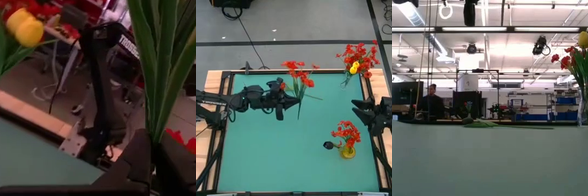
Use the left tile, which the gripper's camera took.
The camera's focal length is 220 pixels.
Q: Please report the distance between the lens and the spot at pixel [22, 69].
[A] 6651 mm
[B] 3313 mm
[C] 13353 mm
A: [B] 3313 mm
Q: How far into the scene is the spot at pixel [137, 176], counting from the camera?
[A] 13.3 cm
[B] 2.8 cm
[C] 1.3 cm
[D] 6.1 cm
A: [D] 6.1 cm
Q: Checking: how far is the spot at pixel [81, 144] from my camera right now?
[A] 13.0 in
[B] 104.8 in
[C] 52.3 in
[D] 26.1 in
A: [D] 26.1 in
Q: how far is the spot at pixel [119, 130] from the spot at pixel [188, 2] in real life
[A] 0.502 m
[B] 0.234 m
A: [A] 0.502 m
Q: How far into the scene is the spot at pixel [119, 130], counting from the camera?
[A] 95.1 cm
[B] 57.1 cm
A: [B] 57.1 cm
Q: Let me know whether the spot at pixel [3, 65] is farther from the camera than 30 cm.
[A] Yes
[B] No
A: [A] Yes
